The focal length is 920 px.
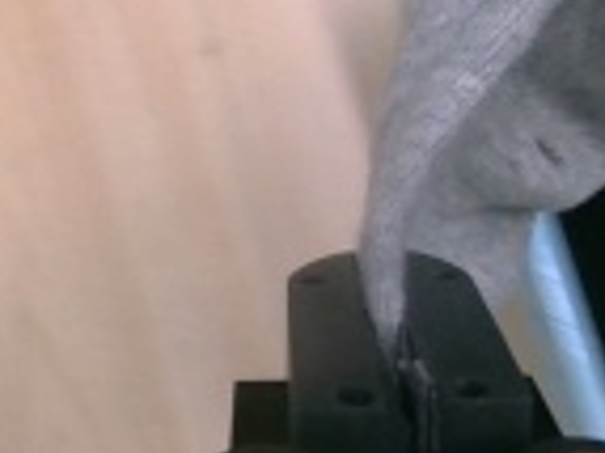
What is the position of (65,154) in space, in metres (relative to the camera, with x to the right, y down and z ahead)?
(-0.073, -0.022, 0.283)

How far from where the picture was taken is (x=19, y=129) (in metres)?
0.285

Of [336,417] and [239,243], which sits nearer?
[336,417]

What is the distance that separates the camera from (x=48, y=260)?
0.914 feet

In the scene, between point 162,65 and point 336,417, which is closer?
point 336,417

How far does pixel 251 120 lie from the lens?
0.281 metres

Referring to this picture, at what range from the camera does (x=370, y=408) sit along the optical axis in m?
0.079

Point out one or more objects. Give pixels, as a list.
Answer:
- grey sock (539, 86)

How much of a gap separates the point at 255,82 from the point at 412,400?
207 mm

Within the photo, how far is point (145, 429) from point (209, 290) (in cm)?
4.5

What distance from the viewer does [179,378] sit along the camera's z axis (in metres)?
0.271

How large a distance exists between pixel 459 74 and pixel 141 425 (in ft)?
0.642

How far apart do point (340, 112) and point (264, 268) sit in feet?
0.172

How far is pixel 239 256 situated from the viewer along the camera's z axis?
0.902ft

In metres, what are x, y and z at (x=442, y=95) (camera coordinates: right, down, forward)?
(0.015, -0.014, 0.102)

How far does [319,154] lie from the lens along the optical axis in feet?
0.912

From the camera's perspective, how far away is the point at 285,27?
284 mm
